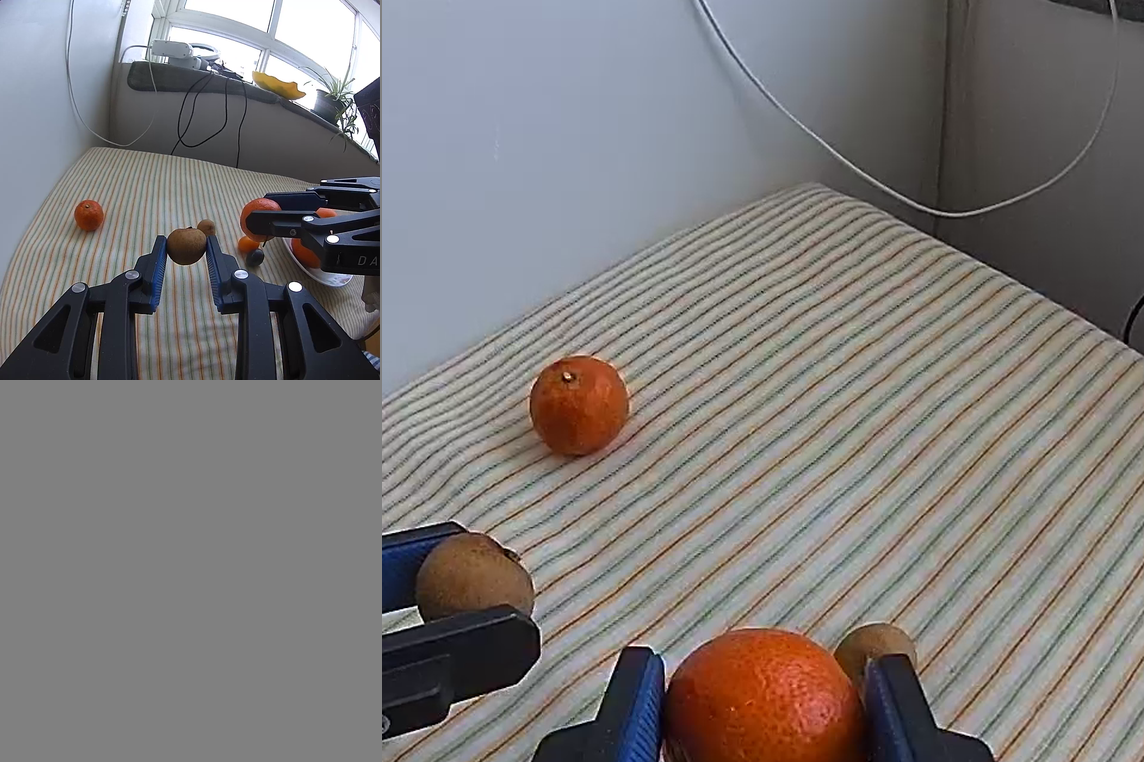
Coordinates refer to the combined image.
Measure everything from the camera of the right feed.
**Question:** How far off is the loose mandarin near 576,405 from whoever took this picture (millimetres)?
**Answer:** Its depth is about 268 millimetres.

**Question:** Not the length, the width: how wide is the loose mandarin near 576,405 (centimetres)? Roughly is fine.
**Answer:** Around 4 centimetres across.

